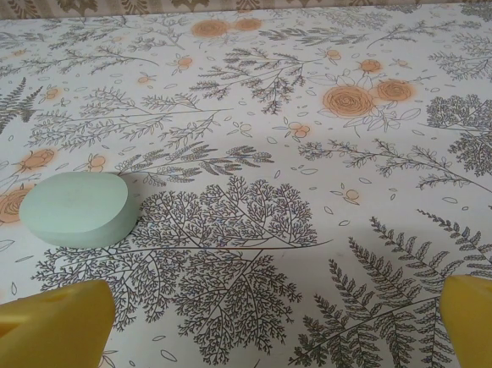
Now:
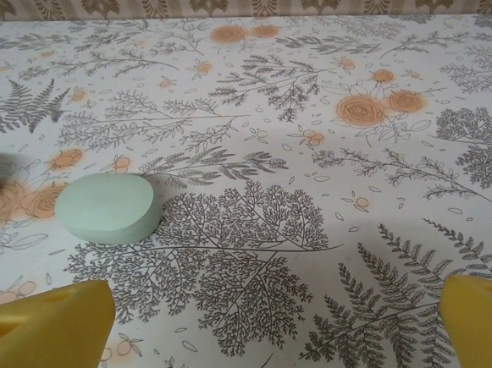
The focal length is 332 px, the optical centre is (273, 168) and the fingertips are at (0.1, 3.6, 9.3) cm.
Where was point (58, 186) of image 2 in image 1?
[27, 188]
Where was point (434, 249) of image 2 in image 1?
[430, 240]
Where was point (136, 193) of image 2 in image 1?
[111, 192]
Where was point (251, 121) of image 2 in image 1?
[234, 115]
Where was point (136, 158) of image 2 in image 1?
[112, 156]
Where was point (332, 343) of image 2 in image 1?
[324, 346]
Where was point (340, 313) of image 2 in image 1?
[332, 313]
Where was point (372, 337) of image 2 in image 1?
[366, 338]
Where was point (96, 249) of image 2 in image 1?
[68, 254]
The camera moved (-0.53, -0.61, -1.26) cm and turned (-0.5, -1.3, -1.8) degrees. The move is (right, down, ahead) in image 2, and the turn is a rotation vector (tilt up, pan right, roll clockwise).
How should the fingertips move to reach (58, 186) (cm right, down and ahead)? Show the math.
Match in image 1: (27, 188)
Lens distortion: small
With the camera's turn undone = (27, 188) rotated by (0.5, 1.3, 1.8) degrees = (38, 177)
Shift in x = 38 − 58 = -20 px
Pixels from centre = 38 − 273 = -235 px
Depth = (focal length × move right − pixels from centre × move ahead) ÷ shift = (332 × (-0.53) − (-235) × (-1.26)) ÷ (-20) = (-175.96 − 296.1) ÷ (-20) = -472.06 ÷ (-20) = 23.6 cm
Right of the camera ≈ -15.5 cm
Down from the camera ≈ 1.3 cm
From the fingertips = (right, down, depth) − fingertips = (-15.5, 1.3, 23.6) − (0.1, 3.6, 9.3) = (-15.6, -2.3, 14.3) cm
If I closed now, would that point be between the fingertips? no
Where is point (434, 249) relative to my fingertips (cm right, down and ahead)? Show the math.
Match in image 1: (430, 240)
Lens distortion: small
With the camera's turn undone = (430, 240) rotated by (0.5, 1.3, 1.8) degrees = (437, 243)
Shift in y = 243 − 249 = -6 px, too small to triangulate
Estimated depth ≈ 19.5 cm
Right of the camera = (x − centre x) × depth ÷ focal length = (434 − 273) × 19.5 ÷ 332 = 9.5 cm
Down from the camera = (y − centre y) × depth ÷ focal length = (249 − 168) × 19.5 ÷ 332 = 4.8 cm
From the fingertips = (right, down, depth) − fingertips = (9.5, 4.8, 19.5) − (0.1, 3.6, 9.3) = (9.4, 1.2, 10.2) cm
If I closed now, would that point be between the fingertips? no
